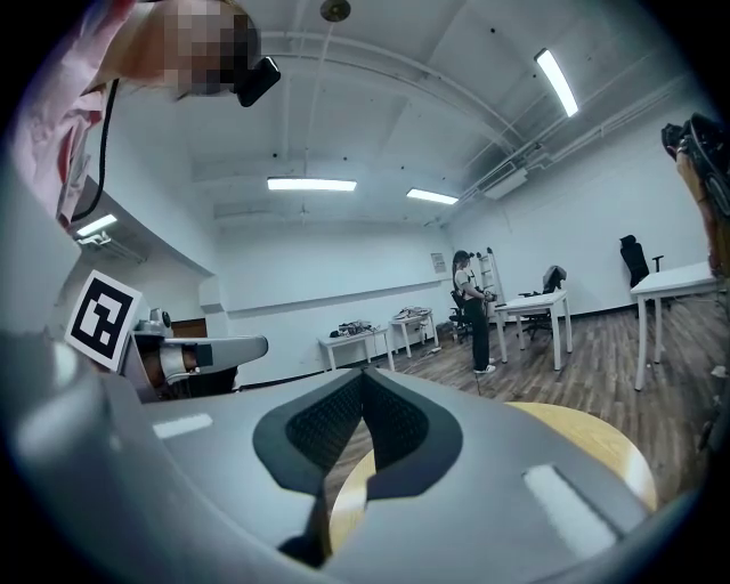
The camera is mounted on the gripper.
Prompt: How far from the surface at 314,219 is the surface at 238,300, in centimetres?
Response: Around 215.7 cm.

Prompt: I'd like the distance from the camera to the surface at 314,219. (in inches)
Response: Roughly 132.2 in from the viewpoint.

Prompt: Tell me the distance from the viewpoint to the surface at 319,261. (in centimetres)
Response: 332.8 cm.

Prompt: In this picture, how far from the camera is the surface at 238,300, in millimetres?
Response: 2705 mm, roughly.

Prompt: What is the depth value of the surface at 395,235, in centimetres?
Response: Looks like 403.9 cm.

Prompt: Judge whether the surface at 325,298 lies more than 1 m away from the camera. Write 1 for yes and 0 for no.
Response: 1

